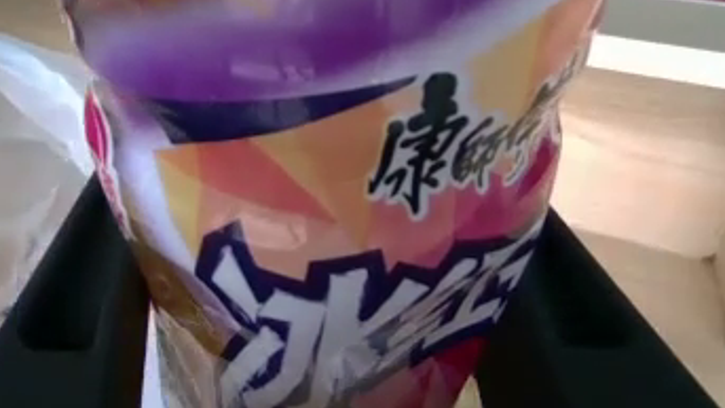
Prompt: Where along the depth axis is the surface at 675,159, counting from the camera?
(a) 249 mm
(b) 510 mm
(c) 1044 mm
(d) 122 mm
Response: (b) 510 mm

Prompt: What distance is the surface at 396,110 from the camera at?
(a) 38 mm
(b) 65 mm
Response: (b) 65 mm

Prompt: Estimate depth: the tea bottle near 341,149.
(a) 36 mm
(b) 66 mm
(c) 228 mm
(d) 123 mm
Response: (b) 66 mm

